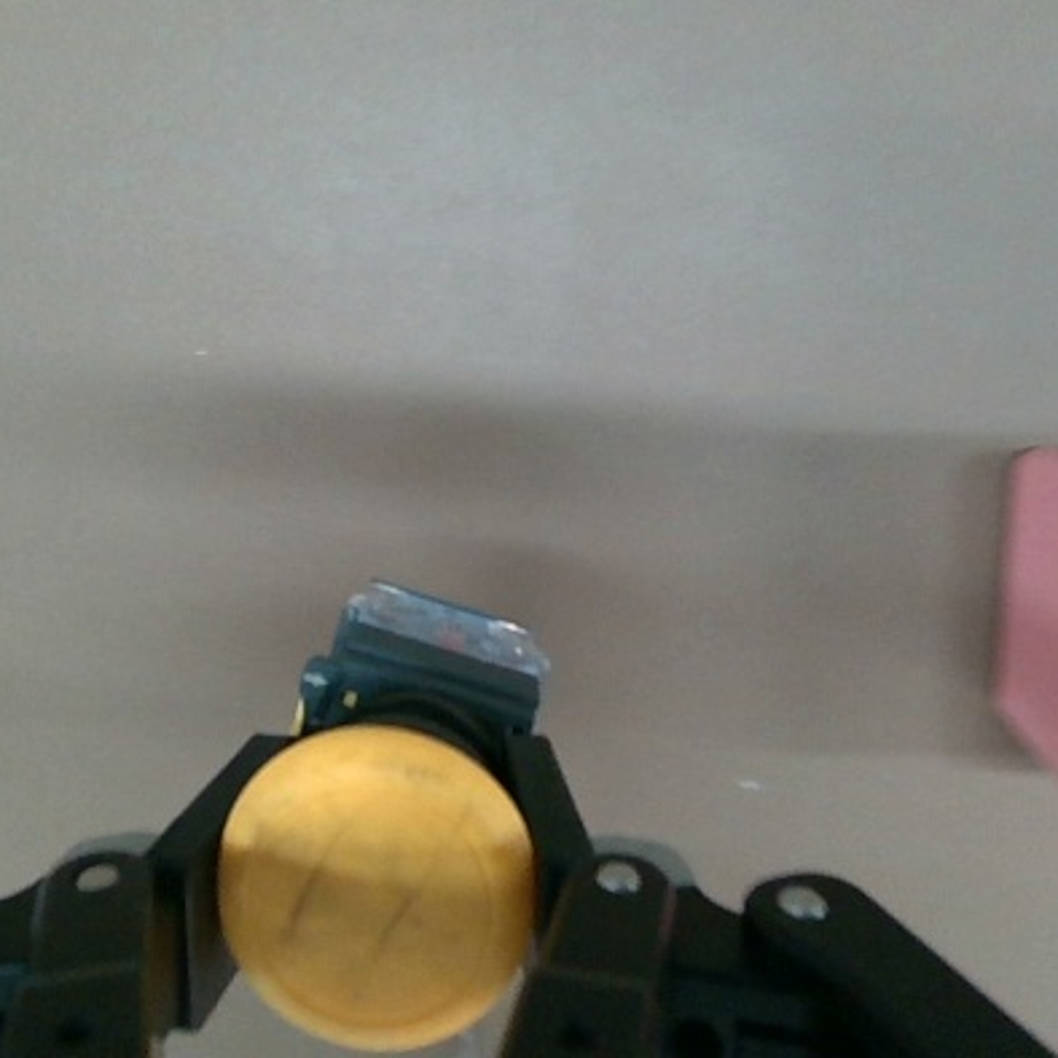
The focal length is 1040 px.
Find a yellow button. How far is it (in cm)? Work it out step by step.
Position in the image: (377, 868)
Endpoints: (218, 887), (533, 887)
Size in the image = 533 - 218 = 315 px
Real size ≈ 3.7 cm
Depth = focal length · real size / size in the image = 1040 · 3.7 / 315 = 12.2 cm
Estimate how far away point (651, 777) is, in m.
0.359
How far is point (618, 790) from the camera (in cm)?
35.9
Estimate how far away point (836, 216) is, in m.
0.336
